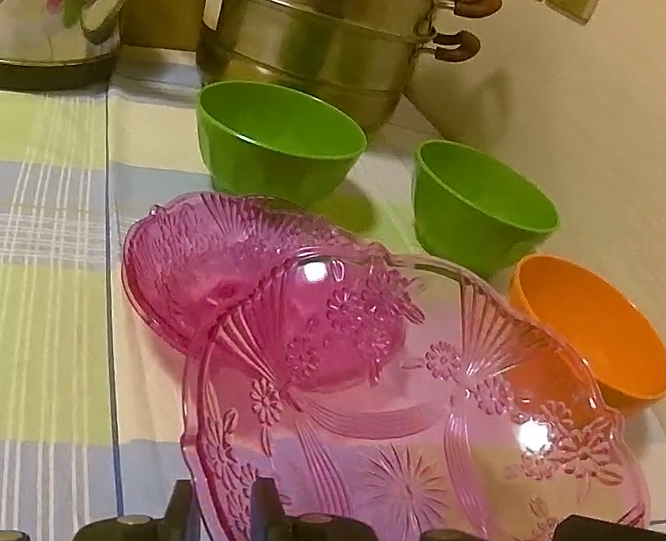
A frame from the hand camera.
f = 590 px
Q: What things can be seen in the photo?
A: There are two green bowls, an orange bowl, two clear pink patterned dishes, a metal pot with brown handles, part of another shiny metal item, a checked cloth and parts of a dark gripper.
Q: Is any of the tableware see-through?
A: Yes, the pink dishes are see-through.
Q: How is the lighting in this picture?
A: The lighting is warm and a bit dim, with bright reflections on the shiny surfaces.
Q: What's the distance to the orange bowl @ (600, 340) from the camera position? Roughly is fine.
A: 0.47 m
